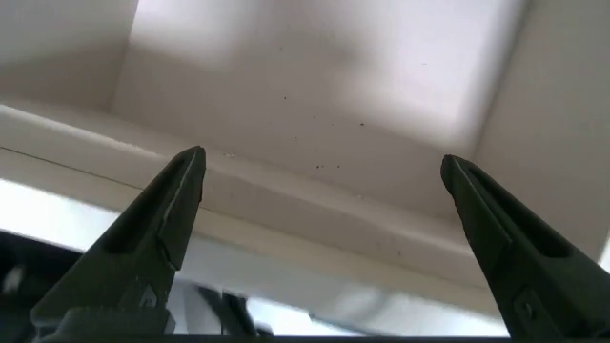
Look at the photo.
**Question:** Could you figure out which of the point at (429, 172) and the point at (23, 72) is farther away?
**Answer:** The point at (429, 172)

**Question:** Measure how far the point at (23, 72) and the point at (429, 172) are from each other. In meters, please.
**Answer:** 0.294 meters

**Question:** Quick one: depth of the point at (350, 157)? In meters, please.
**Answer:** 0.273 meters

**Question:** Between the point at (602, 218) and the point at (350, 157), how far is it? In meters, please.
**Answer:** 0.165 meters

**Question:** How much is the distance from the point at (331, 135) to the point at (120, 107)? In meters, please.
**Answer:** 0.176 meters

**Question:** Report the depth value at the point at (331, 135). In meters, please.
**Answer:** 0.271 meters

